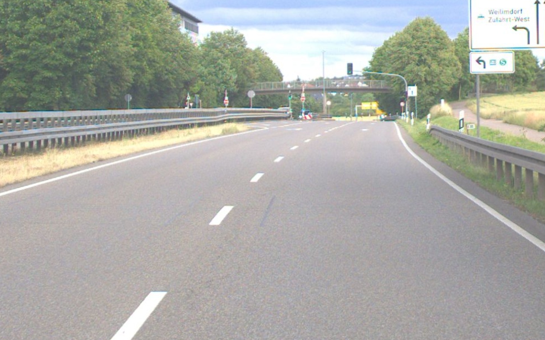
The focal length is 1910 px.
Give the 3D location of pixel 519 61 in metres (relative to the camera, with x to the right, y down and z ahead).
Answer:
(6.99, -3.05, 53.78)

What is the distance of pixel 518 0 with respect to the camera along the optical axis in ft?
176

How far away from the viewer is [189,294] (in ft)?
48.4

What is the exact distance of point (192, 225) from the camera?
22461 millimetres

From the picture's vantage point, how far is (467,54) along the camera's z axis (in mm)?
54085

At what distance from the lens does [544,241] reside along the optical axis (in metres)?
20.1

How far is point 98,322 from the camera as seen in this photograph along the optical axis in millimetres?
12990

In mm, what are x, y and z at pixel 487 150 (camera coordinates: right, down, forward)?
(5188, -455, 45801)

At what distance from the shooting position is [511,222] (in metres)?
23.4

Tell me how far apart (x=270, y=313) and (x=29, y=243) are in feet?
21.0

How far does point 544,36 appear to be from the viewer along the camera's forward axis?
53.7 metres

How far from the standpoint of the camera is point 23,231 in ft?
69.6

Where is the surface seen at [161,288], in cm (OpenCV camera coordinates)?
(-88, 93, 1523)
